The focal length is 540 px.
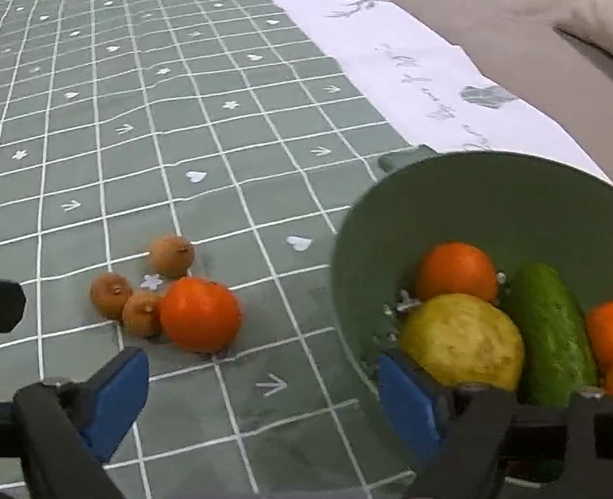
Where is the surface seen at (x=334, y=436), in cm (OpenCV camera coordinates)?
(1.5, 9.2, 25.8)

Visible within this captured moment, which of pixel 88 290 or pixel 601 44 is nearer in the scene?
pixel 88 290

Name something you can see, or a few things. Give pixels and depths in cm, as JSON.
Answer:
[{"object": "green bowl", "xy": [359, 247], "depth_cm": 26.4}, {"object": "yellow-green fruit", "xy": [464, 341], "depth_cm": 22.6}, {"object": "cucumber", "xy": [553, 331], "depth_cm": 25.2}]

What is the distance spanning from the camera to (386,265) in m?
0.291

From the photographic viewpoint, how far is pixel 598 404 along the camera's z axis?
0.083 m

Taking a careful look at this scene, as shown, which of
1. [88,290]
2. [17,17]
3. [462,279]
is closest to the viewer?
[462,279]

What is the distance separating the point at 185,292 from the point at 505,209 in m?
0.187

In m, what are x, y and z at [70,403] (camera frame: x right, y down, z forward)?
(-0.043, 0.029, 0.091)

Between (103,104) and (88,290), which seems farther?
(103,104)

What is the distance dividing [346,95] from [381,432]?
335 millimetres

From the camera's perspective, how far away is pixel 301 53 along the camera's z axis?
0.558 metres

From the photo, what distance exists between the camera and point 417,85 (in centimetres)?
51.3

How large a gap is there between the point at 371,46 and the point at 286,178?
0.861 ft

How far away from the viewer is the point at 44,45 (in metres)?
0.605

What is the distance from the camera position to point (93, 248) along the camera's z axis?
34.8 cm

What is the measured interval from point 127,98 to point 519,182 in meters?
0.370

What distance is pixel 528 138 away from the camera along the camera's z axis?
448 millimetres

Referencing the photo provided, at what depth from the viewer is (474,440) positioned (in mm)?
77
